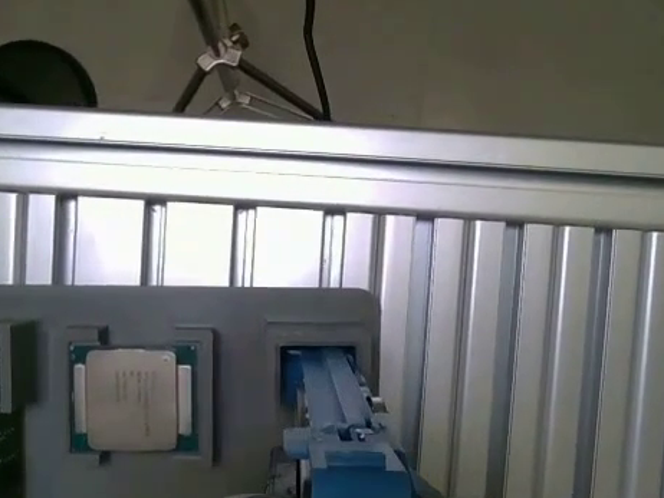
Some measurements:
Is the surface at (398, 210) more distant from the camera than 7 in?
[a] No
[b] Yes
b
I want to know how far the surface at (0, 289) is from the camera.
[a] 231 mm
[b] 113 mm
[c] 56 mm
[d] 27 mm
a
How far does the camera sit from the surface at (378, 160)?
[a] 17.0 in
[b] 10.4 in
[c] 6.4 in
b
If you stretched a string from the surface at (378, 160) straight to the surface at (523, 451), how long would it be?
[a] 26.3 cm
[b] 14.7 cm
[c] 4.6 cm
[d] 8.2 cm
b
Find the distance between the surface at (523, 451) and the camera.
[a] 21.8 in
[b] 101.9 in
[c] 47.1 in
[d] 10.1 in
d
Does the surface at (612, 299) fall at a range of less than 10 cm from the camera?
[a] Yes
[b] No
b
